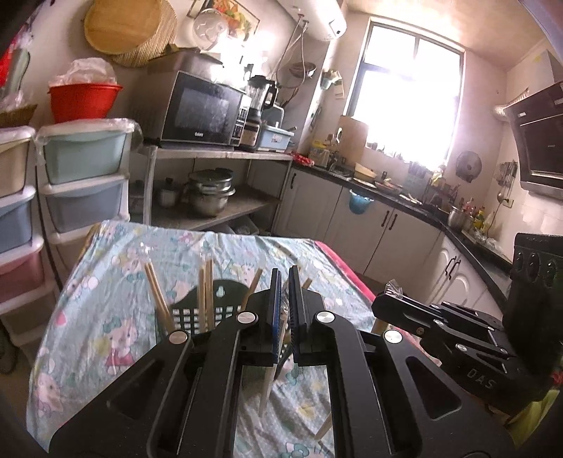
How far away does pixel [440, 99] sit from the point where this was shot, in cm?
146.8 cm.
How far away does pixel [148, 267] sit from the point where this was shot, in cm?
21.2 cm.
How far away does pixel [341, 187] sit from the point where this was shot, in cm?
152.2 cm.
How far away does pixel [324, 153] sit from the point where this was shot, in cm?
176.3 cm.
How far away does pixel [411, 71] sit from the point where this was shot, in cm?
152.7 cm.
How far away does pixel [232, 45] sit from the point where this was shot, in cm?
100.0 cm.
